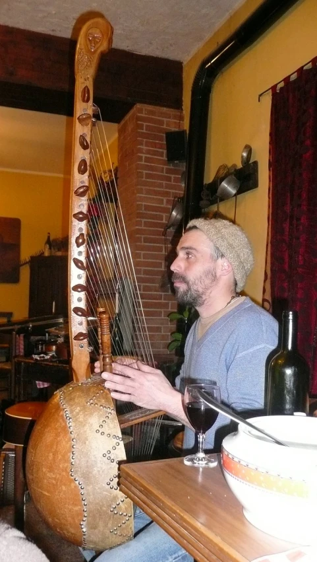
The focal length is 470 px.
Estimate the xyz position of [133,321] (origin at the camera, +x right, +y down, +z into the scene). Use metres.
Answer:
(-0.18, 0.30, 3.46)

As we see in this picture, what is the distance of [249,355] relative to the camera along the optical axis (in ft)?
4.45

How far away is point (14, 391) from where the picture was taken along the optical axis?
3.80 metres

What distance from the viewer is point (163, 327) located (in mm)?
3768

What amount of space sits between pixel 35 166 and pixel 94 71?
528cm

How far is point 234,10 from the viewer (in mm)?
3066

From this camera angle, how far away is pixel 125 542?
1.14 metres

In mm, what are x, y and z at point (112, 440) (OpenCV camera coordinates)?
(-106, 365, 1090)

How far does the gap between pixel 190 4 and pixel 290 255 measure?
1.82 meters

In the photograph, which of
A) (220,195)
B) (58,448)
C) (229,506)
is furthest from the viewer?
(220,195)

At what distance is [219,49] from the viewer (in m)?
3.03

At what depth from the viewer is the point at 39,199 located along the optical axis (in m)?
6.61

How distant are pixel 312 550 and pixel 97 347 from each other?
5.14 feet

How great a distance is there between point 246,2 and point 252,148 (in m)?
0.92

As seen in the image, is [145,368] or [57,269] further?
[57,269]

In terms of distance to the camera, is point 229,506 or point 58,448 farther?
point 58,448

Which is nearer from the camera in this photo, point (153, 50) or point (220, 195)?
point (220, 195)

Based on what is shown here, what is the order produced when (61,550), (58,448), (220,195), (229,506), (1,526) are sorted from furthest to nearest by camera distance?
(220,195)
(61,550)
(1,526)
(58,448)
(229,506)

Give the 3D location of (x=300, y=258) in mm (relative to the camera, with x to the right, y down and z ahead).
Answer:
(670, -106, 2244)

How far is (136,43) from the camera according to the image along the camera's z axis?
3496mm

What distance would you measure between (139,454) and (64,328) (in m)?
2.45

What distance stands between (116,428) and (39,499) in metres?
0.26

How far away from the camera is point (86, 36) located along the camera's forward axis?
130 cm
